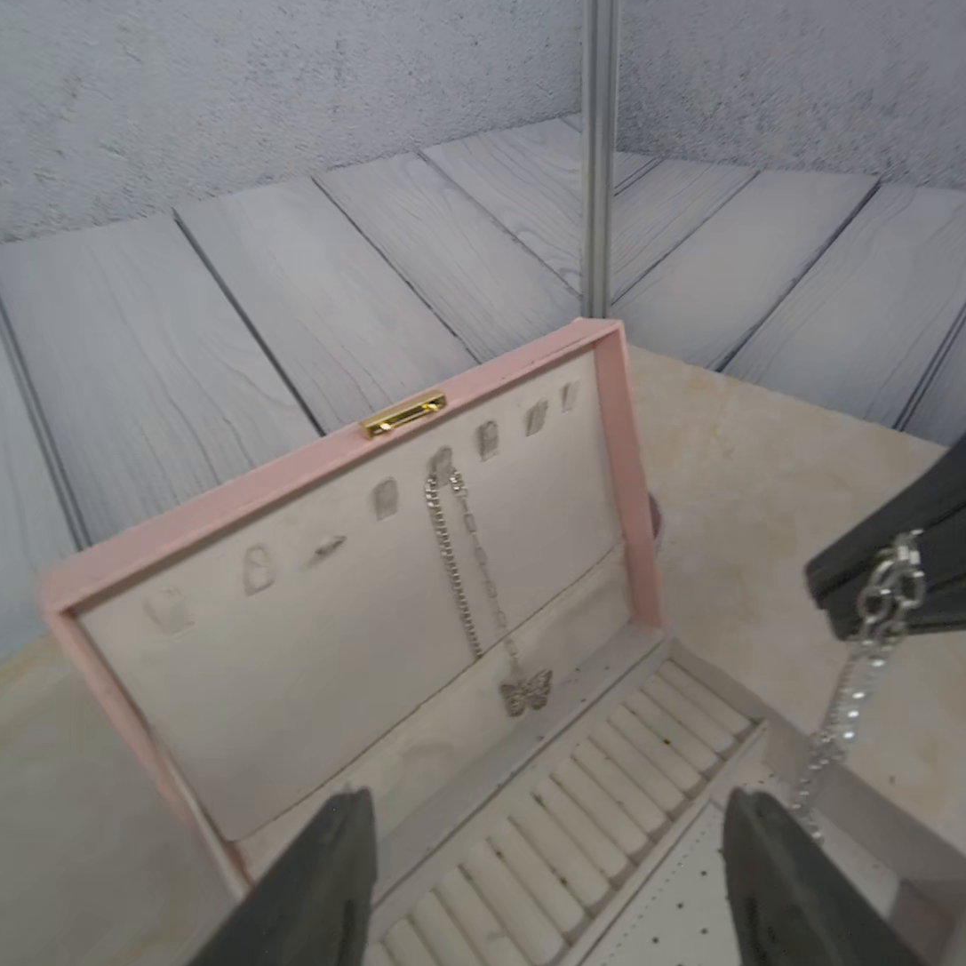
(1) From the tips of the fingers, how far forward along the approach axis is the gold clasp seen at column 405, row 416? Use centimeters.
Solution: 13.9 centimeters.
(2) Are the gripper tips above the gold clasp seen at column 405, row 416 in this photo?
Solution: No.
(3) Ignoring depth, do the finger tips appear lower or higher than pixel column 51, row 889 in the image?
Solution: Higher.
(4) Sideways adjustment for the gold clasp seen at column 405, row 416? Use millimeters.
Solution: Left by 44 millimeters.
